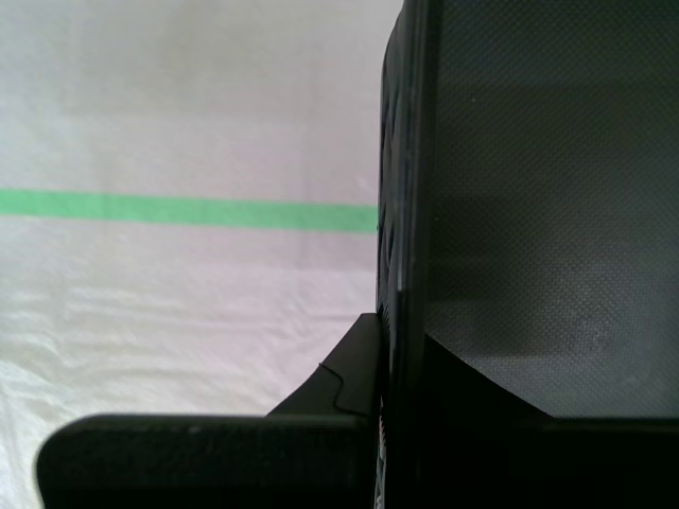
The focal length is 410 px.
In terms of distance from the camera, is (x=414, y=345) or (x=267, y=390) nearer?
(x=414, y=345)

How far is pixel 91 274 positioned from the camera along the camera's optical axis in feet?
0.97

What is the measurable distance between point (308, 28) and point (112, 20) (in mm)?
141

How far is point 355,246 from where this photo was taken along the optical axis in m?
0.29

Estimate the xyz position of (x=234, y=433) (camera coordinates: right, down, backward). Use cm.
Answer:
(-0.9, 1.5, -3.4)

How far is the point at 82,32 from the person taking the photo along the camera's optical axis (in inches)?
11.44

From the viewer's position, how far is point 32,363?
11.96 inches

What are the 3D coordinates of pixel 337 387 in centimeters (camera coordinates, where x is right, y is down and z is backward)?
(-0.1, 2.1, -6.5)

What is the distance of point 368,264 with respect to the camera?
0.951 feet

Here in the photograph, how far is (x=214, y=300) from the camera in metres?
0.30

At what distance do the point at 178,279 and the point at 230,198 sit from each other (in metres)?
0.07

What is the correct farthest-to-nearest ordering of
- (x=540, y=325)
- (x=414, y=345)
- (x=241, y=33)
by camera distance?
(x=241, y=33) → (x=540, y=325) → (x=414, y=345)

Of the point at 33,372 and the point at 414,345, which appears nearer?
the point at 414,345

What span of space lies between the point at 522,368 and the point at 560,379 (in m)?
0.01

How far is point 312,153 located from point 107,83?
156mm

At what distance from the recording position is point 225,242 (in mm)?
293

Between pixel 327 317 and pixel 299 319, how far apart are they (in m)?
0.02

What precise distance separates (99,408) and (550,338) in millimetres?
315

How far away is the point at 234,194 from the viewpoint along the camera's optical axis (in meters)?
0.29

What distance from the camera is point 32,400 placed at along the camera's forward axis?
12.06 inches

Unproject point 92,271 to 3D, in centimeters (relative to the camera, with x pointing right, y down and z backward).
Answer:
(-18.5, 1.1, -29.7)

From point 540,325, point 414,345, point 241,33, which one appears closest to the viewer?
point 414,345

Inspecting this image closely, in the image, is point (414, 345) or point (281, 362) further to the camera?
point (281, 362)
